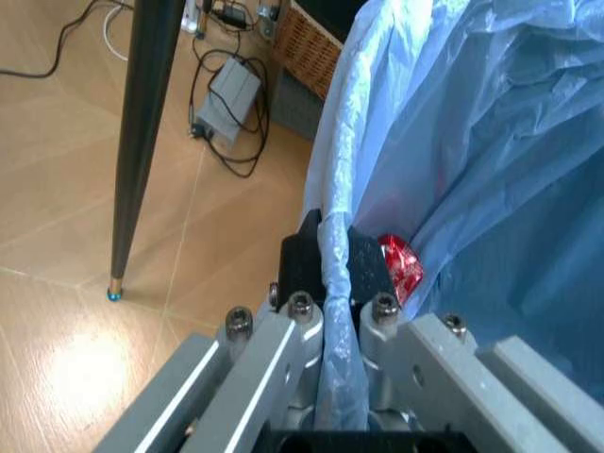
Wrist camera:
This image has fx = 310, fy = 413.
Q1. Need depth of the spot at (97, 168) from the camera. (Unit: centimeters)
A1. approx. 82.5 cm

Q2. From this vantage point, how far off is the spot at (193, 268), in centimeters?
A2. approx. 84.8 cm

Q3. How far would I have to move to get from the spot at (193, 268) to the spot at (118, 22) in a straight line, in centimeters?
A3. approx. 68.1 cm

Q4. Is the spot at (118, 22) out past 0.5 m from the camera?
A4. yes

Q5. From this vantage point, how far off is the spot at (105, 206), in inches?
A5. approx. 31.6 in

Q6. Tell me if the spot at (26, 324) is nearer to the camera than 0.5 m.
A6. no

